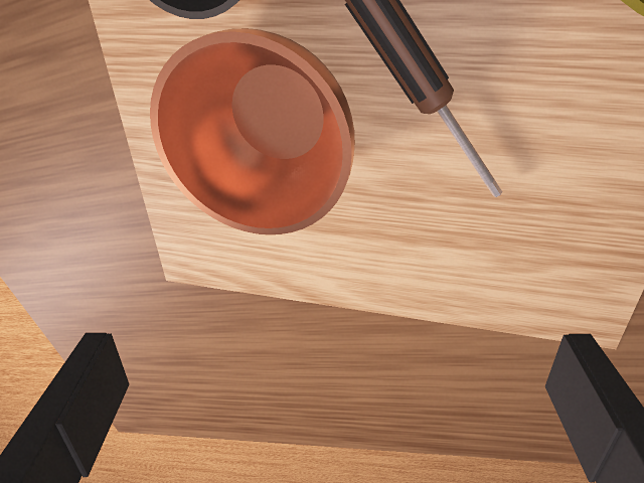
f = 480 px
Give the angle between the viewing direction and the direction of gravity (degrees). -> Roughly 38 degrees.
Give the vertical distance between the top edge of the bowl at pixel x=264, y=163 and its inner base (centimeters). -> Roughly 5 centimetres.
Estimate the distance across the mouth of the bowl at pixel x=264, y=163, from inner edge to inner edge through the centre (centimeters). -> Roughly 11 centimetres.
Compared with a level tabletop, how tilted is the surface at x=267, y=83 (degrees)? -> Roughly 0 degrees.
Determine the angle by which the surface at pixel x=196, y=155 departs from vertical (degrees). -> Roughly 20 degrees.
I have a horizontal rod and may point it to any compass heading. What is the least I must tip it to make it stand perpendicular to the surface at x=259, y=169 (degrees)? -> Roughly 41 degrees.
